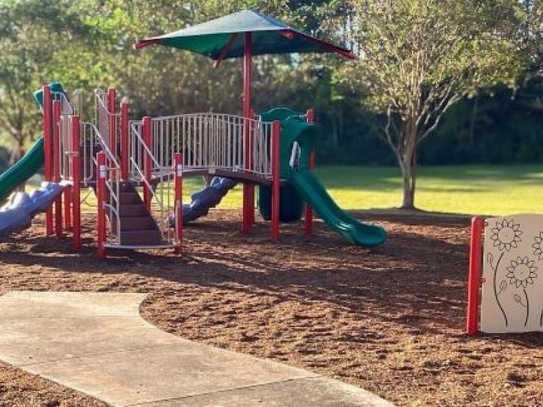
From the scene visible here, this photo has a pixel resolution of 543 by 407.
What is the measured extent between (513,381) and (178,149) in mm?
9479

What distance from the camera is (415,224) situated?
56.6 ft

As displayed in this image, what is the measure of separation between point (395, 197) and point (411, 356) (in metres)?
20.6

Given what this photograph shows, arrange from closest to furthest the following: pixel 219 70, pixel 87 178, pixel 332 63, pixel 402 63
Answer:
pixel 87 178
pixel 402 63
pixel 332 63
pixel 219 70

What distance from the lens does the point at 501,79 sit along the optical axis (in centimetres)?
1953

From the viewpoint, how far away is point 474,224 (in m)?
7.60

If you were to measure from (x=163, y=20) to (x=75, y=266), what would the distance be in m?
14.1

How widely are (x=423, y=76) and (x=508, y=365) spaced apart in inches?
512

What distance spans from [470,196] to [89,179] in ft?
55.6

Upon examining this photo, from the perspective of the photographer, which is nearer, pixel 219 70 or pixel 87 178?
pixel 87 178

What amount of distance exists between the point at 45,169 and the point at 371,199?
558 inches

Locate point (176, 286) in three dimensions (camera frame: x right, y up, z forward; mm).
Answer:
(-994, -873, 9938)

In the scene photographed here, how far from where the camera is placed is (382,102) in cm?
2098

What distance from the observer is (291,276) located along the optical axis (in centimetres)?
1085

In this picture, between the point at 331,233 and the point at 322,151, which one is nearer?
the point at 331,233

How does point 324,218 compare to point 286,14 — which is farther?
point 286,14

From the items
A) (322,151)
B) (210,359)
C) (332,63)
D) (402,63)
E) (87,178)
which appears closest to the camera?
(210,359)

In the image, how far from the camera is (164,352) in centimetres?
695

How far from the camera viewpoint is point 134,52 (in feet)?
98.3

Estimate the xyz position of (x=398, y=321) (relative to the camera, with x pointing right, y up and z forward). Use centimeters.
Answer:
(113, -104, 838)

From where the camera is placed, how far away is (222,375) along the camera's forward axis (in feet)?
20.7

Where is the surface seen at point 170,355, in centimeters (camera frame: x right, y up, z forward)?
(-73, -110, 685)

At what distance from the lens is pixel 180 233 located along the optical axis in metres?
12.3
